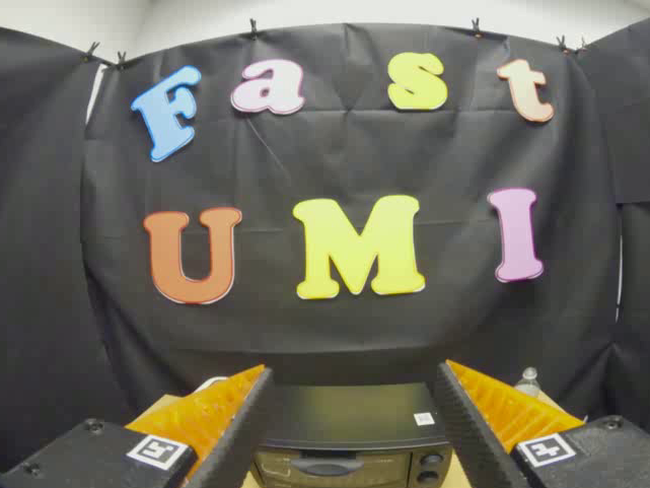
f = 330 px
(1) Looking from the camera, how much further away is the point at <375, 188> than the black boxy toaster oven at <348, 452>? I need it in inches. Just the number.
Solution: 19.4
(2) Please tell me the depth of the point at <476, 448> as seen from the camera. I need it in inches. Just the number.
Solution: 3.0
(3) From this vantage point, how far off is the point at <310, 128>? I need it in inches. Just the number.
Solution: 35.6
